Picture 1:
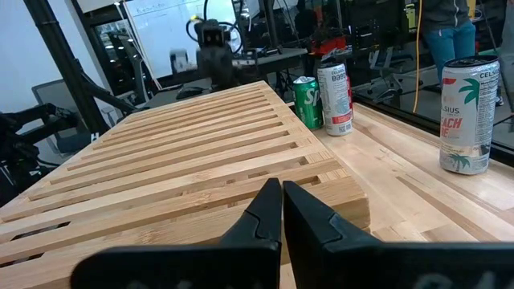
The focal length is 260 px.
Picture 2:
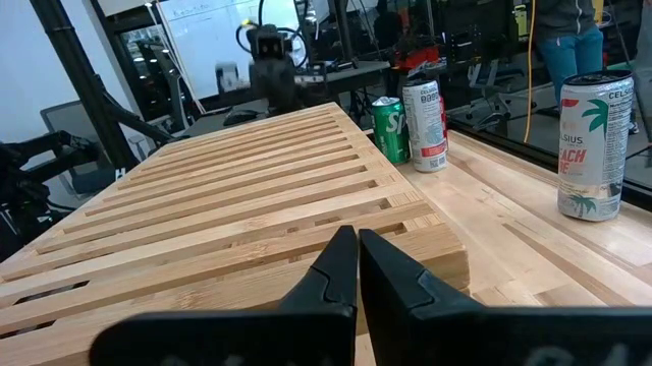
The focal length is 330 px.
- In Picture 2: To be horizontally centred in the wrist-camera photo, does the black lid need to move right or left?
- left
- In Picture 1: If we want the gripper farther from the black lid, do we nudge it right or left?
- left
